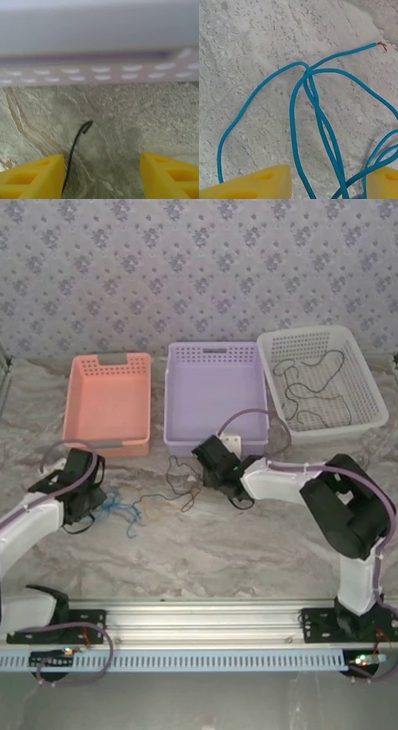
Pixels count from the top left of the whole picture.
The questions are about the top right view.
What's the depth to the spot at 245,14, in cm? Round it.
around 13 cm
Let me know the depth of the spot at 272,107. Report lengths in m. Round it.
around 0.13 m
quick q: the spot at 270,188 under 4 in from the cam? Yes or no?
yes
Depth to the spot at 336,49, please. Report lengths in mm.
around 132 mm
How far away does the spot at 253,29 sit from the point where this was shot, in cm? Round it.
around 13 cm
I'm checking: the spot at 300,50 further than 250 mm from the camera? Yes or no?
no
